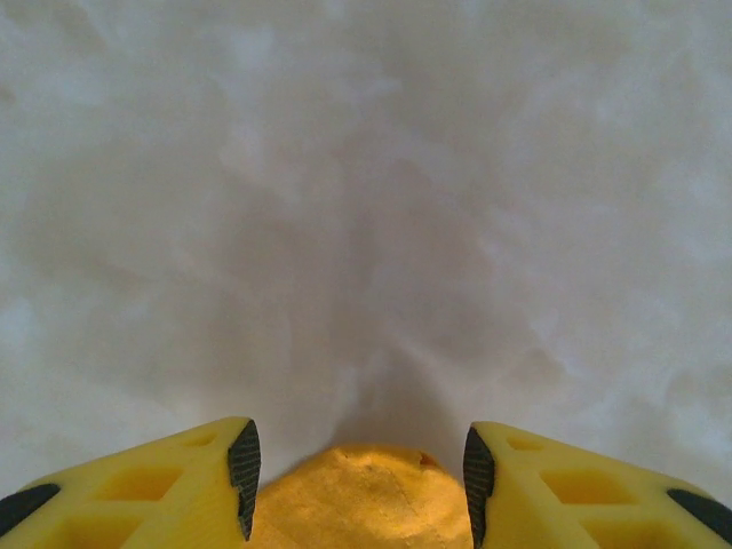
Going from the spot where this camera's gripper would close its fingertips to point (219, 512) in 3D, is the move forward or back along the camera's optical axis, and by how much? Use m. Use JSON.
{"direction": "back", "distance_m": 0.022}

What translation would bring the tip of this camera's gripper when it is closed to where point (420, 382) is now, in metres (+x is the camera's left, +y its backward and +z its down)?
(-0.015, -0.018, -0.008)

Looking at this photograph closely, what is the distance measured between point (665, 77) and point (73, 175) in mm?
145

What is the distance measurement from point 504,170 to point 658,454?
8.7 centimetres

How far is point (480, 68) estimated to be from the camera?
0.108 metres

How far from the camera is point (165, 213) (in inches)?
4.05

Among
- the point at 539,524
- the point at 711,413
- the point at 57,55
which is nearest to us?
the point at 539,524

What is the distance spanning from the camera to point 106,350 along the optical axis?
0.104m

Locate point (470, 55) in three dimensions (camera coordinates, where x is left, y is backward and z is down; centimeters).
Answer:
(-2.7, -10.8, -5.4)

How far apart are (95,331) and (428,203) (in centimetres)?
8.3

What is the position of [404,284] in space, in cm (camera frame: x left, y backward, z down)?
(-1.1, -11.0, 0.1)

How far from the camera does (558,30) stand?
0.109 meters

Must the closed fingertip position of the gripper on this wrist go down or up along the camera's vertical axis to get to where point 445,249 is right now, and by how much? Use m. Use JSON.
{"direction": "up", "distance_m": 0.041}

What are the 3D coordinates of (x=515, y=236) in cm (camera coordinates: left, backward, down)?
(-3.9, -11.2, -1.0)

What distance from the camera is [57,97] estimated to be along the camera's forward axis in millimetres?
99

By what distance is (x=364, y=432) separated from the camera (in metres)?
0.111

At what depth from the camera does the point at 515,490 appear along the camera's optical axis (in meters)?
0.067

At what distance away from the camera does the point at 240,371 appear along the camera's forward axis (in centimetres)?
10.7

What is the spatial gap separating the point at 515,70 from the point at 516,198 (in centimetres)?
3.1

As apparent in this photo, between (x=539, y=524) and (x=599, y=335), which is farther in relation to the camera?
(x=599, y=335)

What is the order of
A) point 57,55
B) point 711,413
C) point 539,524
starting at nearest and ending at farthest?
1. point 539,524
2. point 57,55
3. point 711,413

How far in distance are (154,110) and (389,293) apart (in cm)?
6.8

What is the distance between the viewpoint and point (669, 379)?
118 mm

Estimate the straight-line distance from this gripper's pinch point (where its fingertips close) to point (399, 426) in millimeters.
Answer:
20

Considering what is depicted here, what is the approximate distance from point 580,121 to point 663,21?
0.033 m

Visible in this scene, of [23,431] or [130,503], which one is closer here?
[130,503]

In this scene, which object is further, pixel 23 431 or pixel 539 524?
pixel 23 431
